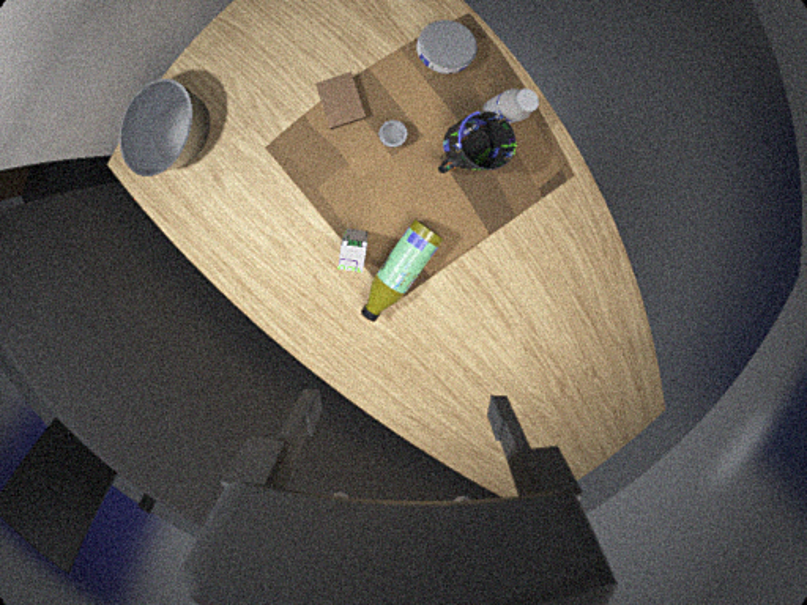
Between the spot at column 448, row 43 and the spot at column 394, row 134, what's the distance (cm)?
16.3
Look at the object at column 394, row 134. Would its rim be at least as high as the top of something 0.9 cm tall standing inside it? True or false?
True.
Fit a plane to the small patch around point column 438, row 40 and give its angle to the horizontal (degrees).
0
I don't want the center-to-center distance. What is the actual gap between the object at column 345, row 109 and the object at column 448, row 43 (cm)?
10.3
